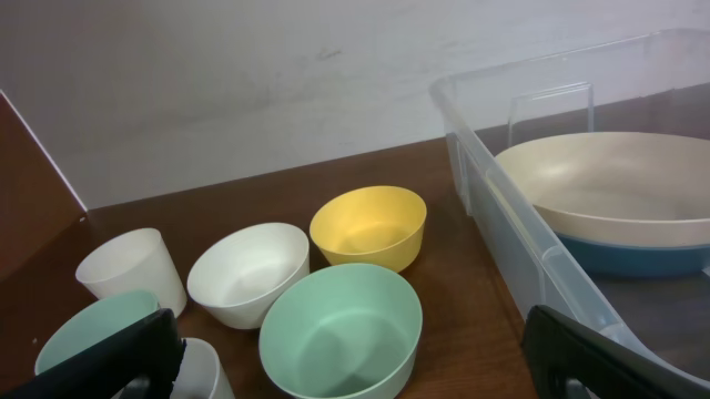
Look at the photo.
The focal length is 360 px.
side shift to align with the round white cup at [252, 265] (cm): 11 left
the round white cup at [252, 265] forward distance from tips along the approach axis (cm): 25
